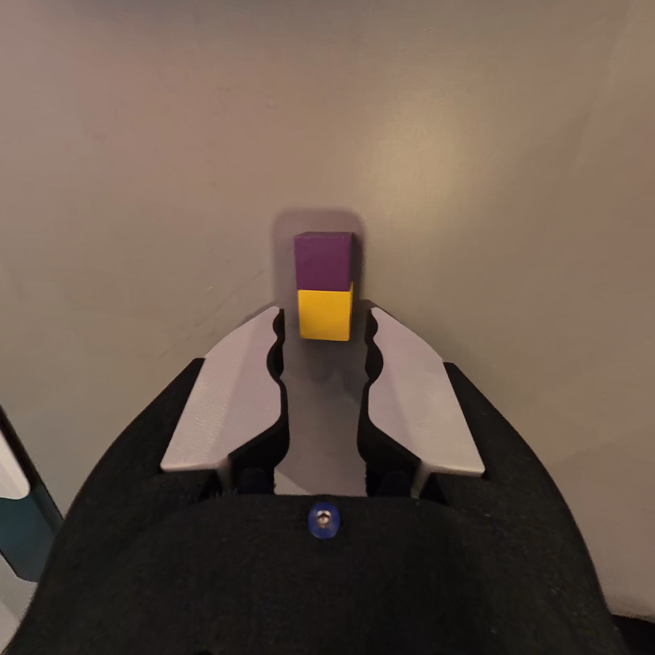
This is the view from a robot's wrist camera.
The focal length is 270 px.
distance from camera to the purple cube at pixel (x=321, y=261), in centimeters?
12.3 cm
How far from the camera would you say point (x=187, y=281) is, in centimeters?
16.2 cm
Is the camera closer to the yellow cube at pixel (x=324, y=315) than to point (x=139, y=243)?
yes
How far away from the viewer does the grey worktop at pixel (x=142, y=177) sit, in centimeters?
14.2 cm
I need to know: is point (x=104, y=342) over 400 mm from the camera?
no
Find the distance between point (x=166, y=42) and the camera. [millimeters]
119 mm
